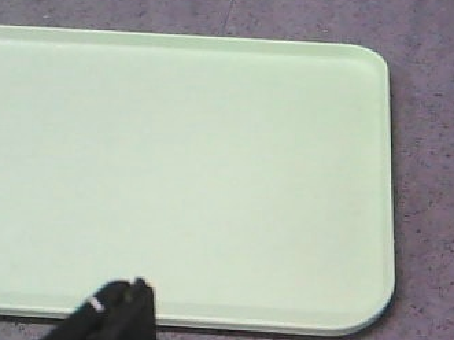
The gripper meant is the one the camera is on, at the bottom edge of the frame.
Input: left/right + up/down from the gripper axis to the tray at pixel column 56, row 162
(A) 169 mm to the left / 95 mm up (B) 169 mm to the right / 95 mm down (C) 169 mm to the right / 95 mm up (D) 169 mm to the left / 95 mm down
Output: D
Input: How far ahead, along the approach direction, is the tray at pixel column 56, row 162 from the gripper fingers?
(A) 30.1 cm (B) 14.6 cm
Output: A
